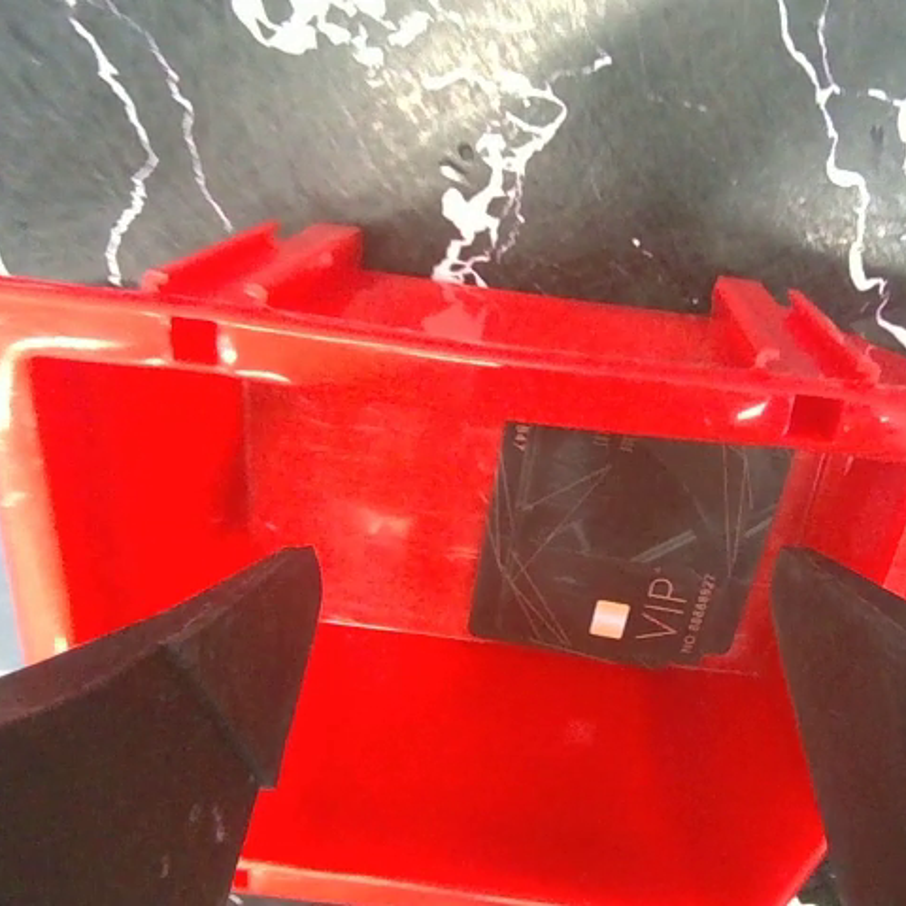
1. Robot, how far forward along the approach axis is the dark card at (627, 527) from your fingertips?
~38mm
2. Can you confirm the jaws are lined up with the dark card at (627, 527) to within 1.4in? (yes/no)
no
